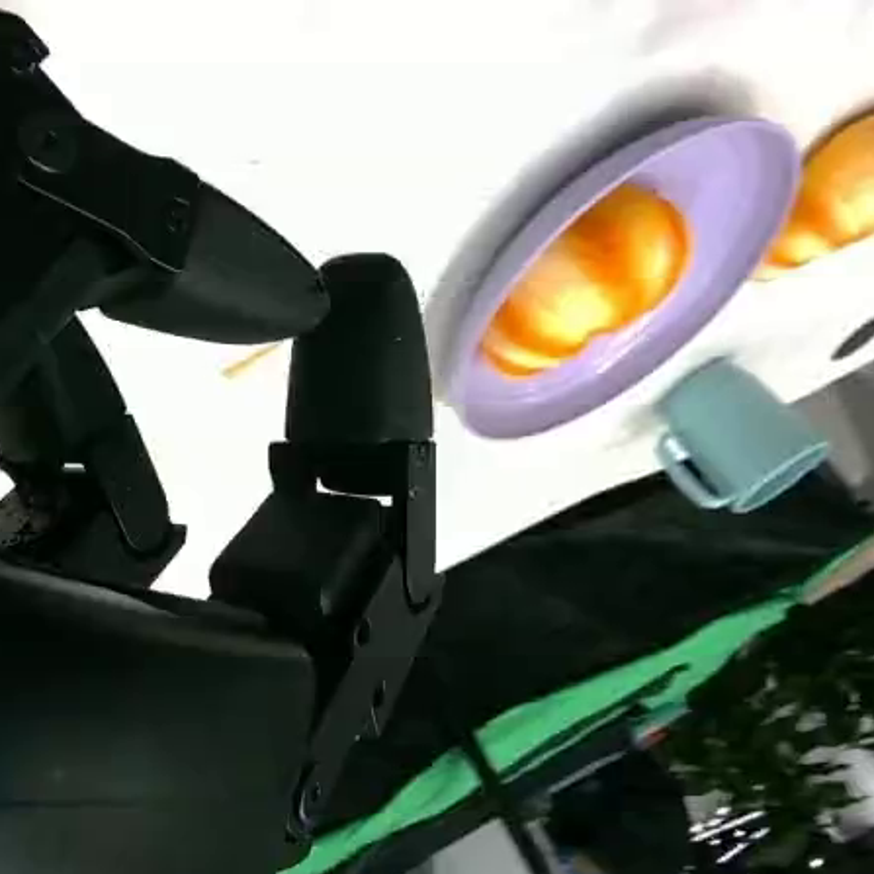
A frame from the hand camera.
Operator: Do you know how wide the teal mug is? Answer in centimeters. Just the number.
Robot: 11.4
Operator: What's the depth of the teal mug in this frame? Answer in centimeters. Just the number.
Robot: 53.9
